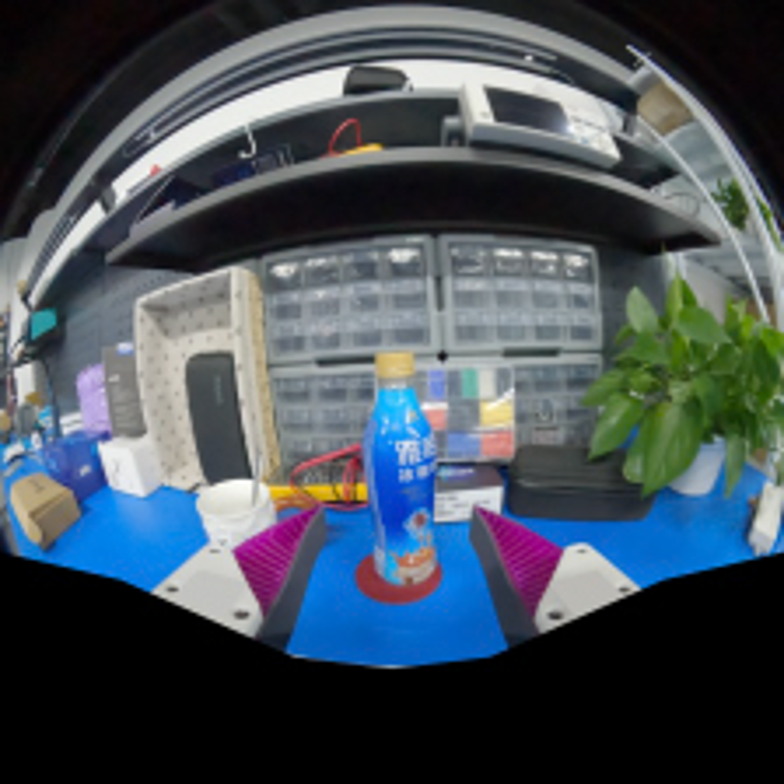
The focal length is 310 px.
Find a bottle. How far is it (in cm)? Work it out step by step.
Location: (397, 446)
Edge pixels: (365, 469), (432, 469)
Span in the image = 432 − 365 = 67 px
True span ≈ 5.2 cm
Distance = focal length × true span / span in the image = 310 × 5.2 / 67 = 24.1 cm
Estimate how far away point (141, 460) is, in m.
0.40
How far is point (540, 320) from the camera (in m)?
0.44
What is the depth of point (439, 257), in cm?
43.3
